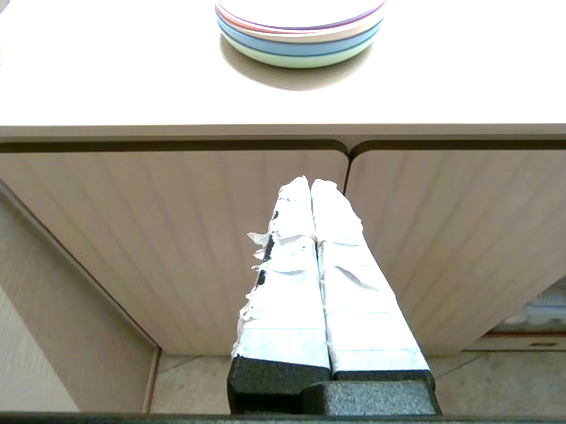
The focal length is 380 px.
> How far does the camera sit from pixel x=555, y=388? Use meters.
1.077 meters, roughly.
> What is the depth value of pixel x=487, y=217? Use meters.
Roughly 0.506 meters.
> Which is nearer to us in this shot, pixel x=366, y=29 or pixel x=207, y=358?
The closer one is pixel x=366, y=29.
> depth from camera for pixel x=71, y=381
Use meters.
About 0.697 meters.
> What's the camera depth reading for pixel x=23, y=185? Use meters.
Close to 0.457 meters.
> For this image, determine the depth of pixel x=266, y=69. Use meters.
Maybe 0.428 meters.
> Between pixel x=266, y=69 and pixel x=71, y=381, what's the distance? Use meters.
~0.667 meters
